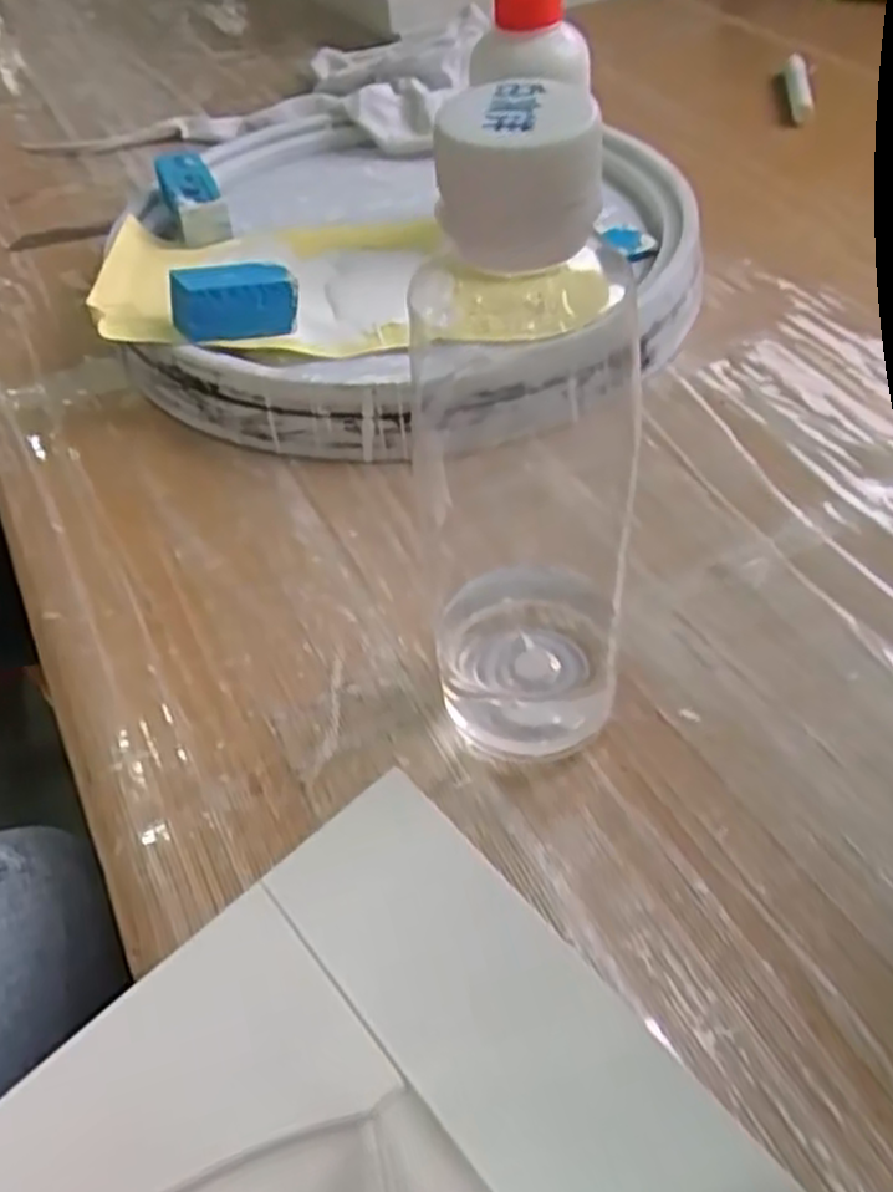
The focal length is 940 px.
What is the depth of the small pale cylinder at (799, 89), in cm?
62.0
